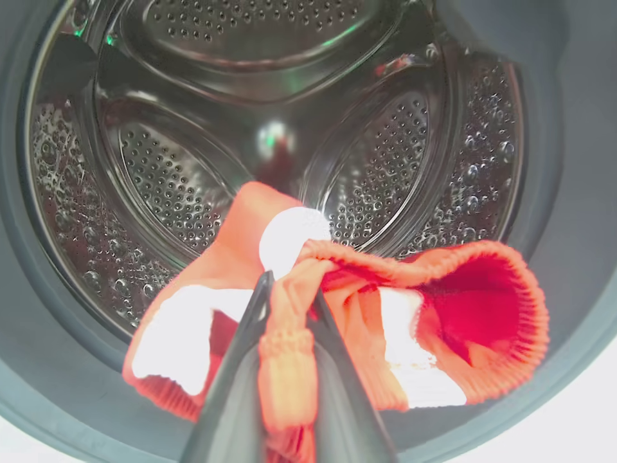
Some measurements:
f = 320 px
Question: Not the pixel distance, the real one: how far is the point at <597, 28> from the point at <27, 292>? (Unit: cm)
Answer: 29.0 cm or so.

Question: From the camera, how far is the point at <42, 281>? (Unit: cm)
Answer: Maybe 17.2 cm.

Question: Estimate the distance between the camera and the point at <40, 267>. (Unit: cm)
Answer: Somewhere near 17.4 cm.

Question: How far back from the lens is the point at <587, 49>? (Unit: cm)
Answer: Looks like 12.5 cm.

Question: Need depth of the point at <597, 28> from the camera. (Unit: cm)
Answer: 12.1 cm from the camera.

